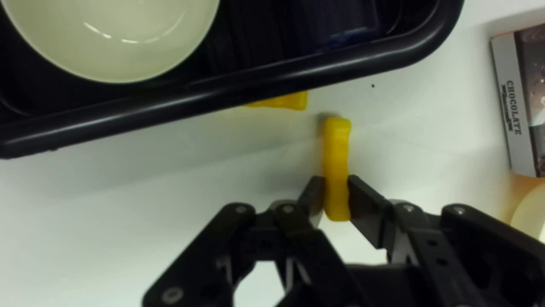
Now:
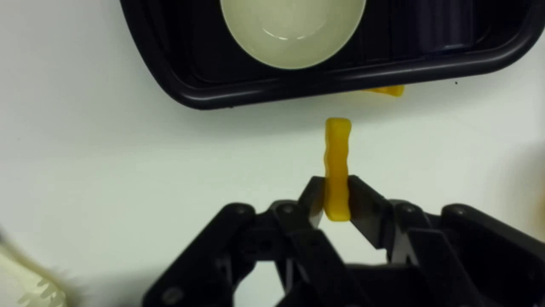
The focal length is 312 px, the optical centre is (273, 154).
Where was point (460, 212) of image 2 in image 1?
on the gripper
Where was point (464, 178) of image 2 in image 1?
hidden
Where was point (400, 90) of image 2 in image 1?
[303, 101]
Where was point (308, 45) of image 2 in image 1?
[163, 49]
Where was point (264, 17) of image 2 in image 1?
[99, 17]
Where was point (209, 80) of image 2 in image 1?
[36, 113]
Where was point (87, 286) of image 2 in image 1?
out of view
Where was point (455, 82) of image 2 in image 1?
[372, 84]
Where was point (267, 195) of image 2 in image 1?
[148, 266]
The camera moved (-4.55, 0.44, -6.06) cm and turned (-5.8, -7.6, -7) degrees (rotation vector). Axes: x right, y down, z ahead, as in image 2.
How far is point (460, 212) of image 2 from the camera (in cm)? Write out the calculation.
In image 1: it moves with the camera, so can't triangulate
Estimated depth ≈ 12.2 cm
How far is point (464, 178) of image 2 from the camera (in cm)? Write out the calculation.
In image 1: hidden, so can't triangulate
Estimated depth ≈ 22.8 cm
